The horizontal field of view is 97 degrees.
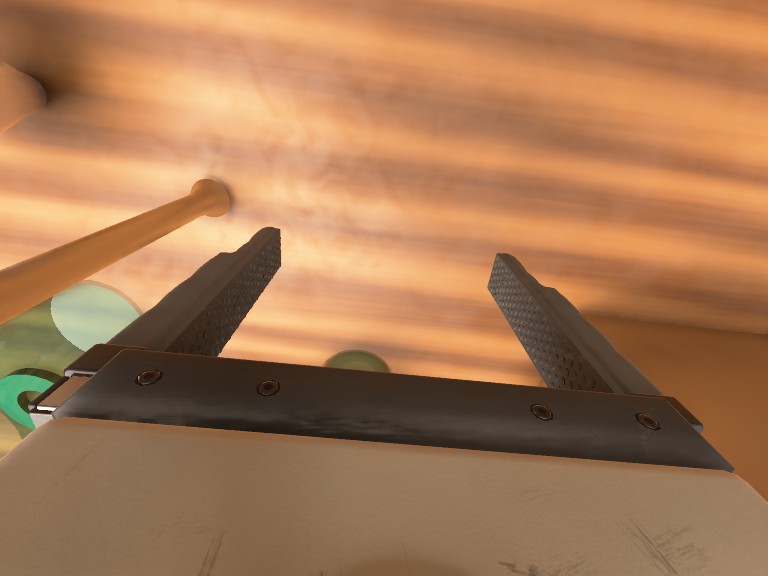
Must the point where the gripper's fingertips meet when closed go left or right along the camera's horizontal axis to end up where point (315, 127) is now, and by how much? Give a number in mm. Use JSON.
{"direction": "left", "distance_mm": 53}

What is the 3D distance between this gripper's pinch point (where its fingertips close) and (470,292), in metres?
0.131

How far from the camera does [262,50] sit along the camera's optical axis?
230 millimetres

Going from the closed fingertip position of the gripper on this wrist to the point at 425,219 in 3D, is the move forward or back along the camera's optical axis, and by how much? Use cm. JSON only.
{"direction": "forward", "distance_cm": 7.4}

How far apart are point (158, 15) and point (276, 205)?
0.447 ft

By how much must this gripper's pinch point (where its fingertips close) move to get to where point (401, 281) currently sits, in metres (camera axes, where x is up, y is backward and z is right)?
(-0.012, -0.099, 0.013)

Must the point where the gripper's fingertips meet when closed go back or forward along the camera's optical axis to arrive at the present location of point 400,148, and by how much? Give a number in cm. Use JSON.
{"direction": "forward", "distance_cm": 4.9}

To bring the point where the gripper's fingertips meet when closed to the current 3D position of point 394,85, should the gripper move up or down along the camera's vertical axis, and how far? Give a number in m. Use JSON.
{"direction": "up", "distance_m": 0.124}

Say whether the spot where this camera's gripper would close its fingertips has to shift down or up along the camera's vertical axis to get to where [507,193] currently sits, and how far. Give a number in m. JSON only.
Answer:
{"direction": "up", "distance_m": 0.058}

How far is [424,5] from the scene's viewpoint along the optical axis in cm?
21.9

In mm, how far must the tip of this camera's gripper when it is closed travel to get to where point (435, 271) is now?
104

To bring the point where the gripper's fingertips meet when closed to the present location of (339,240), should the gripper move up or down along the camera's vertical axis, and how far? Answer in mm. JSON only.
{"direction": "up", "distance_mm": 23}

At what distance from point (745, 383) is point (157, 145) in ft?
1.547

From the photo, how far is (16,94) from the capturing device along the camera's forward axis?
0.683 ft

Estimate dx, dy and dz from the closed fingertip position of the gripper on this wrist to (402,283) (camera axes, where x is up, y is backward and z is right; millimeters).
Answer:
(-13, -100, 14)

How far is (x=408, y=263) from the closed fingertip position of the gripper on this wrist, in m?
0.093

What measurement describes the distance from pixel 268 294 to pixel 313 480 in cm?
27.7

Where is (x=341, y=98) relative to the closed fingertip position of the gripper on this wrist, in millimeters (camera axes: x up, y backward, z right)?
(117, -35, -33)

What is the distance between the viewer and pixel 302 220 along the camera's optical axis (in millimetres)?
282

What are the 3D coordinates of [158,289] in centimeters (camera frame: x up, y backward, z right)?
(-0.1, -31.0, -20.5)
